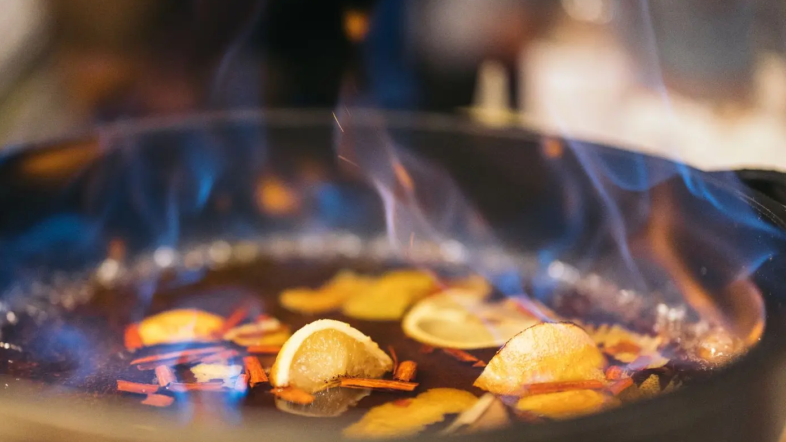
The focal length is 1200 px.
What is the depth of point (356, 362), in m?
0.437
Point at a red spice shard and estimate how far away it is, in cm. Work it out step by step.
Location: (178, 356)
Edge pixels: (128, 363), (224, 349)
Apparent size = sqrt((224 - 128)^2 + (363 - 349)^2) = 97 px
Real size ≈ 3.8 cm
Depth = focal length * real size / apparent size = 1200 * 3.8 / 97 = 47.0 cm
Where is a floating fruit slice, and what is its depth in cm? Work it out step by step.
Location: (464, 321)
Edge pixels: (402, 321), (538, 321)
Apparent size = 538 - 402 = 136 px
Real size ≈ 5.7 cm
Depth = focal length * real size / apparent size = 1200 * 5.7 / 136 = 50.3 cm
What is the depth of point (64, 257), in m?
0.572
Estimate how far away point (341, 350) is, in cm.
43.4
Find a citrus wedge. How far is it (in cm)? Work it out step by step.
Location: (542, 359)
Edge pixels: (473, 383), (596, 347)
Apparent size = sqrt((596 - 473)^2 + (383 - 347)^2) = 128 px
Real size ≈ 4.6 cm
Depth = focal length * real size / apparent size = 1200 * 4.6 / 128 = 43.1 cm
